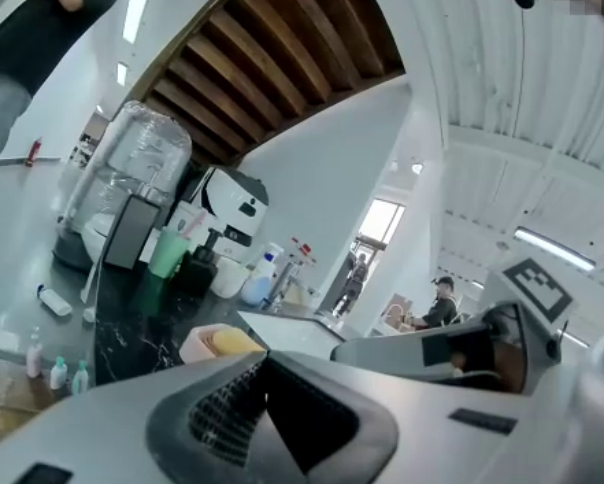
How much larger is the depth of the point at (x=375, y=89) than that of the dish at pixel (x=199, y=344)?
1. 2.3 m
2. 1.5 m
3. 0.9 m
2
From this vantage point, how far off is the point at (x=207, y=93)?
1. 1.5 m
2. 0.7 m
1
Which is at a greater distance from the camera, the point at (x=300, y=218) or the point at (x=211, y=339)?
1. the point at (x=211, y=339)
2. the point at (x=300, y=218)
2
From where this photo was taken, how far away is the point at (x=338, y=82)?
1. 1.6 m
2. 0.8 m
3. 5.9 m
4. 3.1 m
1
